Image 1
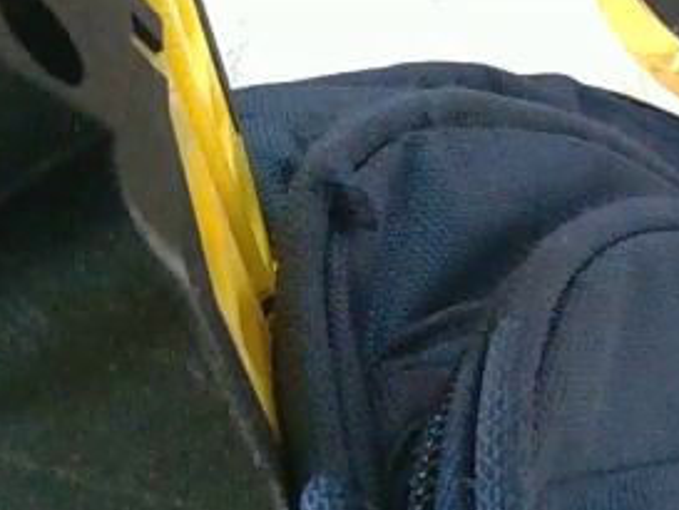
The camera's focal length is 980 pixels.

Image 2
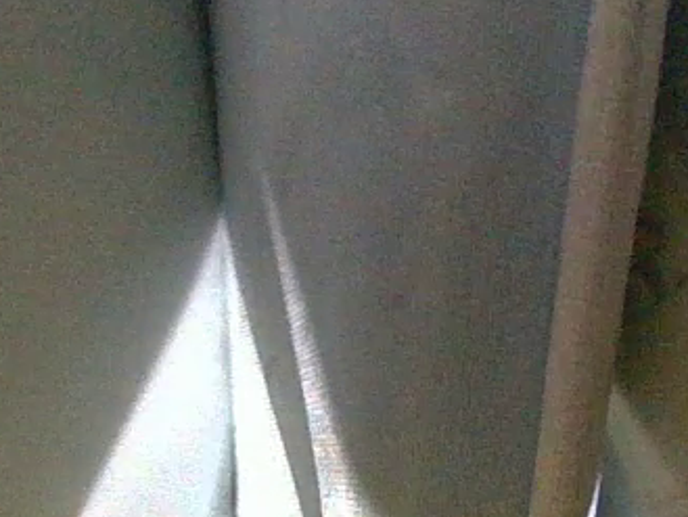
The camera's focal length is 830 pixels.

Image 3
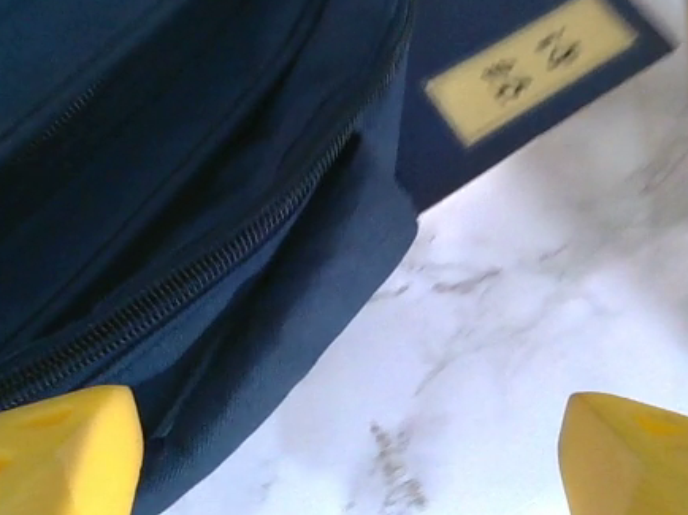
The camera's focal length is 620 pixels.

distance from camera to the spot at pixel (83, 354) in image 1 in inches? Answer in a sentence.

The estimated depth of the spot at pixel (83, 354) in image 1 from the camera is 2.1 inches.

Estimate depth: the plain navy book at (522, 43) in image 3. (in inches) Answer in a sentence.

The range from the camera to the plain navy book at (522, 43) in image 3 is 10.1 inches.

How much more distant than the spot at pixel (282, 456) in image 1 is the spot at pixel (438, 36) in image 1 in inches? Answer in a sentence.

Subtracting the depth of the spot at pixel (282, 456) in image 1 from that of the spot at pixel (438, 36) in image 1 gives 12.6 inches.

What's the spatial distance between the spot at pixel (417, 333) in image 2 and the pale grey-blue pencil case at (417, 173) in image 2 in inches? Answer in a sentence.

distance from the spot at pixel (417, 333) in image 2 to the pale grey-blue pencil case at (417, 173) in image 2 is roughly 0.7 inches

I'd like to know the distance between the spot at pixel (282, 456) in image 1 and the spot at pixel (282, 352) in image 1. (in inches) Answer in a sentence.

In the real scene, the spot at pixel (282, 456) in image 1 and the spot at pixel (282, 352) in image 1 are separated by 0.5 inches, point to point.

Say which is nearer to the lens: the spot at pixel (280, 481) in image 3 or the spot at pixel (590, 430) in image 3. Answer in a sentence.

Of the spot at pixel (280, 481) in image 3 and the spot at pixel (590, 430) in image 3, the lower depth value goes to the spot at pixel (590, 430) in image 3.

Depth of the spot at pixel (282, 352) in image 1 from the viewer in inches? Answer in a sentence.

From the lens, the spot at pixel (282, 352) in image 1 is about 3.3 inches away.

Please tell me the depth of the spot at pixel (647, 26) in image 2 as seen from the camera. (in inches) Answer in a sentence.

The scene depth at the spot at pixel (647, 26) in image 2 is 2.8 inches.

